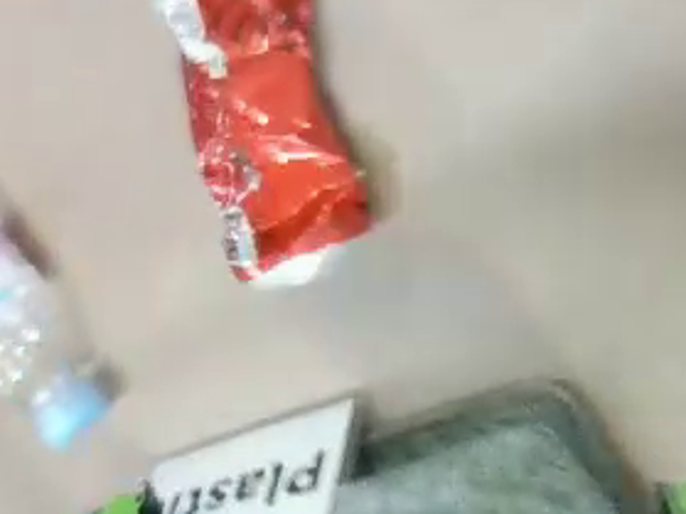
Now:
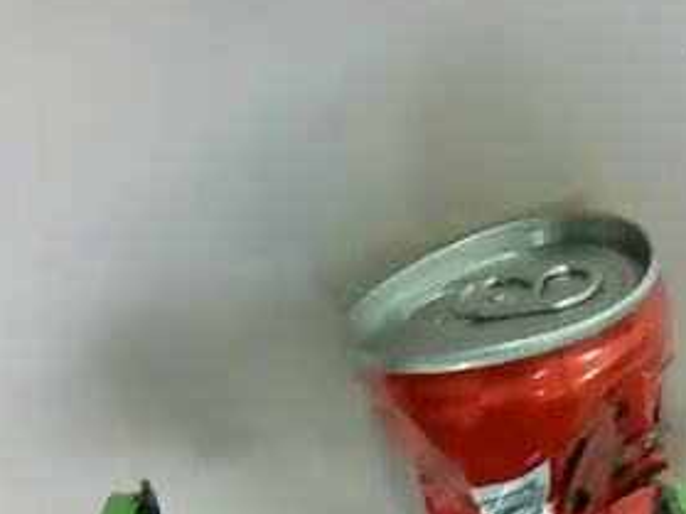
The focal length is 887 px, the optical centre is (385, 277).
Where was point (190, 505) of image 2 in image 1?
[104, 87]
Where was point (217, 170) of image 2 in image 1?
out of view
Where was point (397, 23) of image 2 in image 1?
out of view
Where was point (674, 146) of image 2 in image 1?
out of view
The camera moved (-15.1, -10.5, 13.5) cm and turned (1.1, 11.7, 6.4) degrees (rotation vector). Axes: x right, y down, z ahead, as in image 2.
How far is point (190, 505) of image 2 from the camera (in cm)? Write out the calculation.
Same point in image 1: (104, 87)
Lens distortion: too large to triangulate
Depth by eye ≈ 18.7 cm
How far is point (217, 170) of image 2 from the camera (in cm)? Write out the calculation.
Same point in image 1: out of view, so can't triangulate
Depth by eye ≈ 16.4 cm
